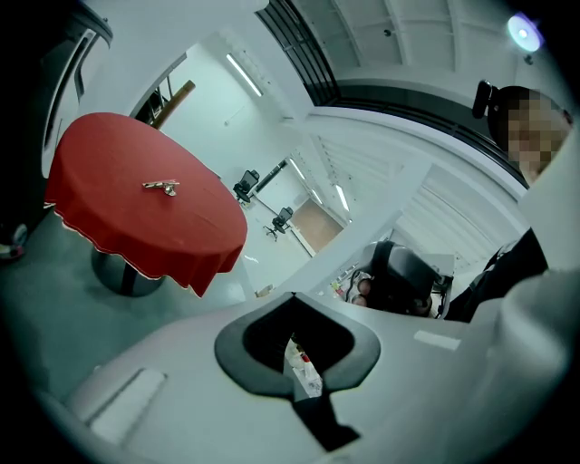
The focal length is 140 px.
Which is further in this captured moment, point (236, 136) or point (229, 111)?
point (236, 136)

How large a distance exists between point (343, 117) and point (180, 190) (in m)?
2.53

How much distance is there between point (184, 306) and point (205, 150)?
361.2 cm

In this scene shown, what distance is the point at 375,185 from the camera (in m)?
2.61

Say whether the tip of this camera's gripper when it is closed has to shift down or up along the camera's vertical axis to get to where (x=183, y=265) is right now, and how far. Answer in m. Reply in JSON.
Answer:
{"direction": "down", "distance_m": 0.047}

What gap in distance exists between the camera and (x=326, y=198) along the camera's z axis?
576.5 centimetres

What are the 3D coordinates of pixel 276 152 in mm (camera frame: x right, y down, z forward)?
(-454, -2406, 3924)

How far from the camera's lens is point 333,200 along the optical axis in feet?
18.63

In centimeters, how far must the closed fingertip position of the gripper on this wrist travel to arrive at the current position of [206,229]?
46.1

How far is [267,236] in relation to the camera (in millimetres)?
4310

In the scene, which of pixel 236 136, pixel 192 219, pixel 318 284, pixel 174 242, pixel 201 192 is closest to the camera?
pixel 174 242

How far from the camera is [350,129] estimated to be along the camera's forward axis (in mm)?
1660

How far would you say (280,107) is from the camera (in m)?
2.88

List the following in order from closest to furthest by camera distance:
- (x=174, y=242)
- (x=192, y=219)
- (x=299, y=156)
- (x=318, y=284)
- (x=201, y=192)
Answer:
(x=174, y=242) → (x=192, y=219) → (x=201, y=192) → (x=318, y=284) → (x=299, y=156)

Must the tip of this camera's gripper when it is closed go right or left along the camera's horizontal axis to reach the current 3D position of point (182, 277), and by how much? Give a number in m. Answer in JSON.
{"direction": "left", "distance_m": 0.341}

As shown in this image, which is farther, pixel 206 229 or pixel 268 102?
pixel 268 102

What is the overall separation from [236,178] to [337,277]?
395.0 centimetres

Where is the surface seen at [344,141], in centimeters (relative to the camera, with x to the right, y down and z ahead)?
(91.8, -151.6, 203.3)

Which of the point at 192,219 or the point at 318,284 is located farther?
the point at 318,284

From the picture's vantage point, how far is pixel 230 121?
2.71 meters

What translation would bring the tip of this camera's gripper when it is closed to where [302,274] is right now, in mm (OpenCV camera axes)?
(89, 346, 1083)

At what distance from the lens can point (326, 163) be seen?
355.0 cm

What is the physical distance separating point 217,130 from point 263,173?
1.85m

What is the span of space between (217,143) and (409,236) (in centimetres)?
417.6

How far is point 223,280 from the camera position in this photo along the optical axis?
4.230 ft

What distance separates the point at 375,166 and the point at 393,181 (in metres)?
1.40

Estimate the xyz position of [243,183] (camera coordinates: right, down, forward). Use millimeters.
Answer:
(-1338, -1290, 3587)
